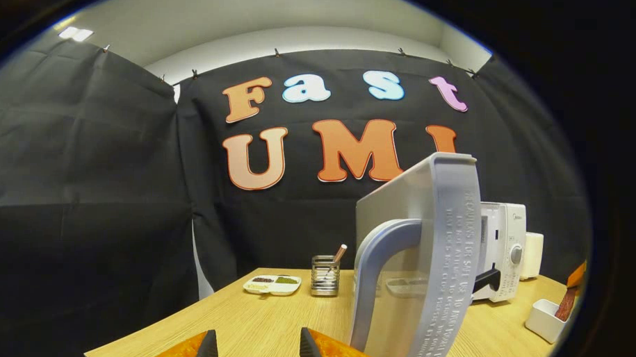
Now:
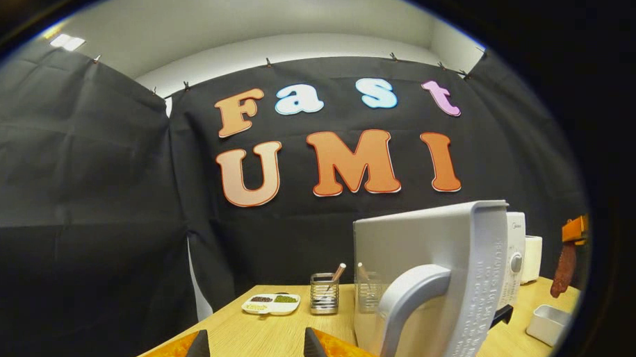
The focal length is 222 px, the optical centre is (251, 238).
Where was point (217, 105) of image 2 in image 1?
[225, 92]
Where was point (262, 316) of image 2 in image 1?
[263, 295]
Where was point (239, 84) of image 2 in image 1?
[247, 72]
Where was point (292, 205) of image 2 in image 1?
[297, 190]
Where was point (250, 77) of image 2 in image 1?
[258, 66]
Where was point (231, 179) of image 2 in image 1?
[236, 163]
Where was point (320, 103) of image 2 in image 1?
[327, 93]
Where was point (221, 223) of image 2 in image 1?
[225, 206]
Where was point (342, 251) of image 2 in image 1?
[344, 235]
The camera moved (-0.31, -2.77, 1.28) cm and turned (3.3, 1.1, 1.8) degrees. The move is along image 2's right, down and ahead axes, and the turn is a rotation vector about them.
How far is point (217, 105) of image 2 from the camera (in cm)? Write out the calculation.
In image 1: (225, 92)
Lens distortion: too large to triangulate
Depth: about 101.6 cm
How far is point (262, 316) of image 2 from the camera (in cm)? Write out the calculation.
In image 1: (263, 295)
Lens distortion: too large to triangulate
Depth: about 57.4 cm
